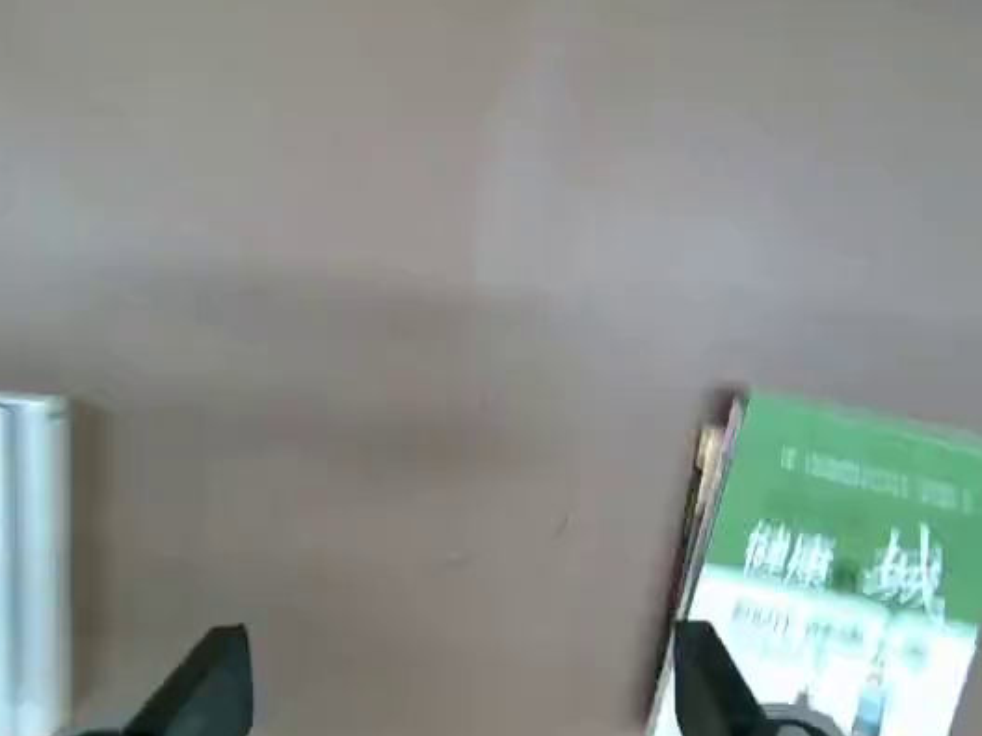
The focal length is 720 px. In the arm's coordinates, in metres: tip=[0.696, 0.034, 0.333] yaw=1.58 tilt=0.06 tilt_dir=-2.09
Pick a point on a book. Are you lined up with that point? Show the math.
Book: pixel (854, 538)
Where the gripper would land: (524, 414)
Gap right in the image ≈ 0.198 m
Gap up in the image ≈ -0.070 m
Image right, in the arm's axes = (cos(yaw), sin(yaw)) = (cos(1.58), sin(1.58)) = (-0.009, 1.000)
Image up, in the arm's axes = (-sin(yaw), cos(yaw)) = (-1.000, -0.009)
Move = gap right · image right + gap up · image up = 0.198 · (-0.009, 1.000) + (-0.070) · (-1.000, -0.009) = (0.068, 0.199) m
Goal = tip + move = (0.696, 0.034) + (0.068, 0.199) = (0.764, 0.233) m
Length of the move = √(0.068² + 0.199²) = 0.210 m
Lined up (within 0.02 m)? 0.210 ≥ 0.02, so no
